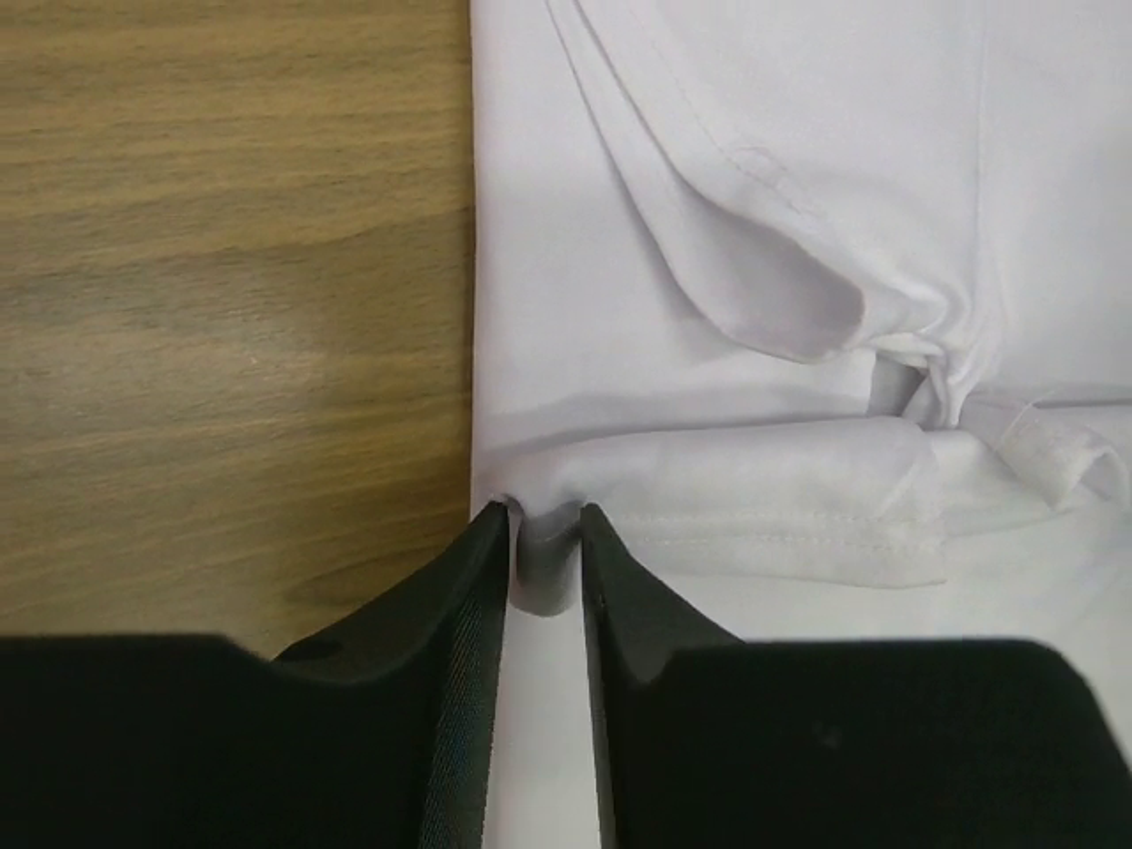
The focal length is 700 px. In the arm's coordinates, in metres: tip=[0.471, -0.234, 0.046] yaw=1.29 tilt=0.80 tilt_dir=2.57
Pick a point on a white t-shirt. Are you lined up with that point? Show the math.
White t-shirt: at (743, 232)
Where the gripper would land if lowered straight down: (541, 520)
Error right in the image: about 0.049 m
Error up in the image: about 0.063 m
Image right, in the arm's axes = (cos(yaw), sin(yaw)) = (cos(1.29), sin(1.29)) = (0.277, 0.961)
Image up, in the arm's axes = (-sin(yaw), cos(yaw)) = (-0.961, 0.277)
Move = error right * image right + error up * image up = 0.049 * (0.277, 0.961) + 0.063 * (-0.961, 0.277) = (-0.047, 0.065) m
Goal = tip + move = (0.471, -0.234) + (-0.047, 0.065) = (0.424, -0.169) m
Length of the move = sqrt((-0.047)^2 + 0.065^2) = 0.080 m
Lined up (within 0.02 m)? 0.080 >= 0.02, so no
